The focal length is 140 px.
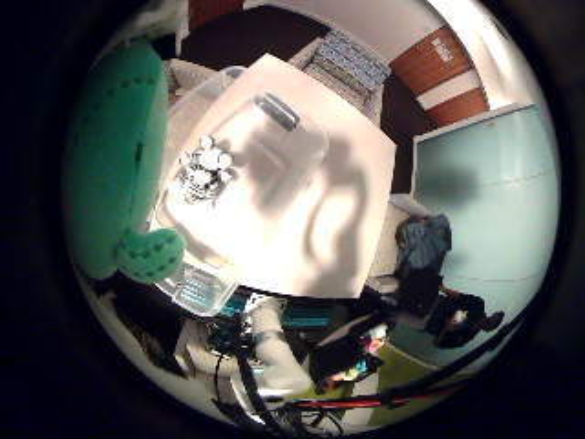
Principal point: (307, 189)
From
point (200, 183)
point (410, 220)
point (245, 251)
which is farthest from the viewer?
point (410, 220)

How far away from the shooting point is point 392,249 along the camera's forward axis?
104.2 cm

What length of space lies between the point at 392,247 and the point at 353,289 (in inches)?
31.07

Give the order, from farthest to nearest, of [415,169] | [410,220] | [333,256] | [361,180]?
[415,169], [410,220], [361,180], [333,256]

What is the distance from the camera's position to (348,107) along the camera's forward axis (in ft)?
1.88

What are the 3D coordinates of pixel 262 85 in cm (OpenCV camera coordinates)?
(-10.1, -21.4, 23.8)

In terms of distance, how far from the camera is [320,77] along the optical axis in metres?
0.97

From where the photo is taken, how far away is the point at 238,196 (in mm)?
336

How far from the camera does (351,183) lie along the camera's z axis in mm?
522

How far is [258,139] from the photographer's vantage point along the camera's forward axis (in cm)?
37.1

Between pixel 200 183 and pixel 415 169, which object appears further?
pixel 415 169

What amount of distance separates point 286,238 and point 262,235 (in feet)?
0.66

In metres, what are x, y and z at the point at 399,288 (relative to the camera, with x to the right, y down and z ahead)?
(0.745, 0.847, 0.842)

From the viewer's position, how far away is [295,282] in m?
0.39

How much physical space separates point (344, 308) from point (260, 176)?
1.81 meters

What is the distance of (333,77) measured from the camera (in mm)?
1029

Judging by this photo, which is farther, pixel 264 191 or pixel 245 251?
pixel 264 191

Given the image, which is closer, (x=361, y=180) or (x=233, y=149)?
(x=233, y=149)

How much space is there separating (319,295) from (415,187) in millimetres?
2449

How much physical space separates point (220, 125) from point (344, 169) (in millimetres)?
445

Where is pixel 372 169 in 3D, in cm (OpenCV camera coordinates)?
(27.6, -7.9, 58.0)

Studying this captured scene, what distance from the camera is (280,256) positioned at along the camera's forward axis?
1.261ft

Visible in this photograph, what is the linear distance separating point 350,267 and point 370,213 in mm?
240
